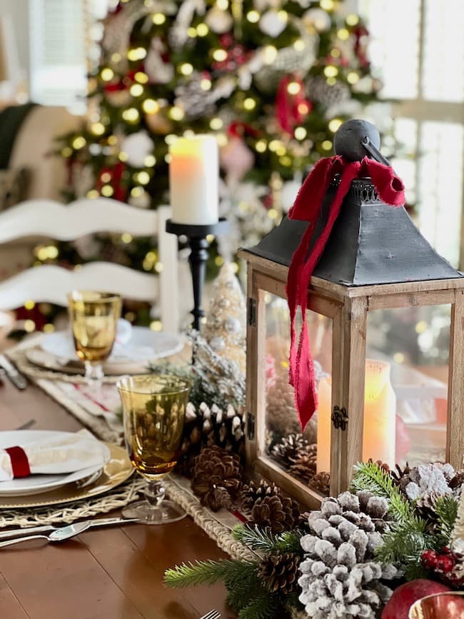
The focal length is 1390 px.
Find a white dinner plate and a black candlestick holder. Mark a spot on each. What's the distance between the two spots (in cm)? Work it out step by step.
White dinner plate: at (121, 353), depth ~ 233.6 cm
Black candlestick holder: at (197, 255), depth ~ 216.8 cm
Offset in the image plane ~ 20.5 cm
Depth offset = 233.6 - 216.8 = 16.8 cm
Total distance = sqrt(offset in the image plane**2 + depth offset**2) = sqrt(20.5**2 + 16.8**2) = 26.5 cm
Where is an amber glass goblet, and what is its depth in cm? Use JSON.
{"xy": [154, 438], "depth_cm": 170.6}
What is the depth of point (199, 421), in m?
1.845
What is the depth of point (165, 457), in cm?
172.0
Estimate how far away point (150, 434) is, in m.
1.704
